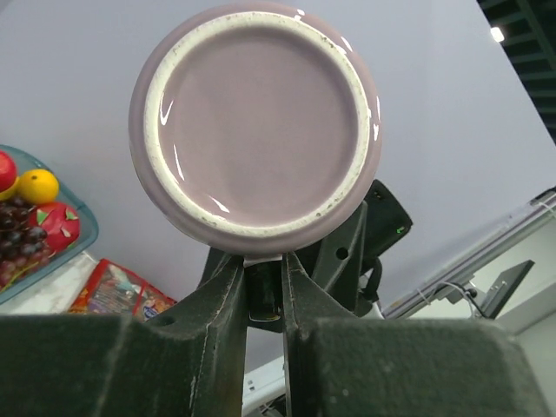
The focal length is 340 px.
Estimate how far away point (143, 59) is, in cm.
68.1
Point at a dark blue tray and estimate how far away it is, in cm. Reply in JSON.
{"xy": [26, 162], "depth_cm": 67.9}
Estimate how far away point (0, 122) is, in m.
0.717
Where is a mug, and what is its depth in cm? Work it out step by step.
Position in the image: (255, 126)
Edge pixels: (179, 25), (331, 231)
Size in pixels = sqrt((331 - 179)^2 + (231 - 25)^2) = 256 px
Actual size: about 8.1 cm
Distance from the camera = focal length * actual size / size in pixels = 340 * 8.1 / 256 = 10.8 cm
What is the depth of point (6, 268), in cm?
52.4
